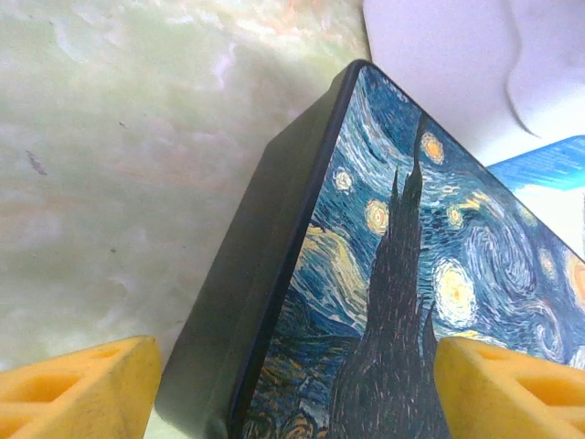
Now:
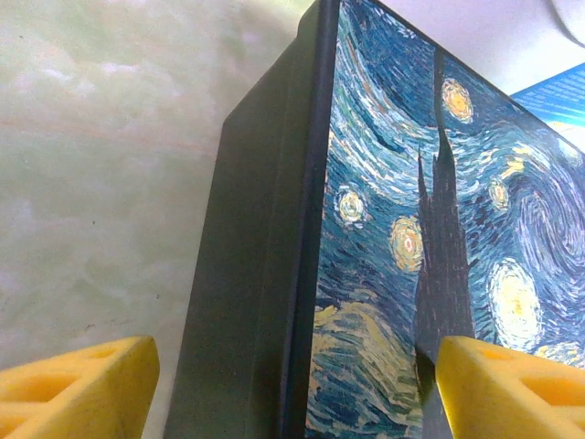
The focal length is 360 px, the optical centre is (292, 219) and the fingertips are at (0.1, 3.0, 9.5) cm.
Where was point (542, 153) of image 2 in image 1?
[498, 204]
